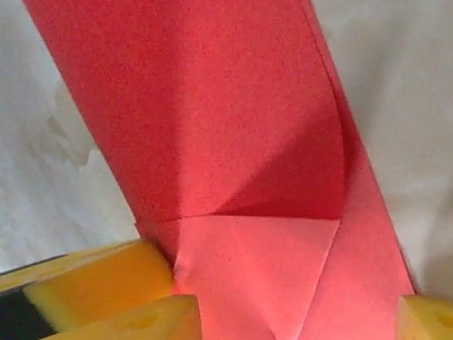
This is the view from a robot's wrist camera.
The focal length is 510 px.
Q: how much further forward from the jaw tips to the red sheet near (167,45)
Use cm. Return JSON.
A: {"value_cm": 4.2}
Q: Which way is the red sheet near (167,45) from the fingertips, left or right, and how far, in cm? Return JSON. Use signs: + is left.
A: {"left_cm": 2.9}
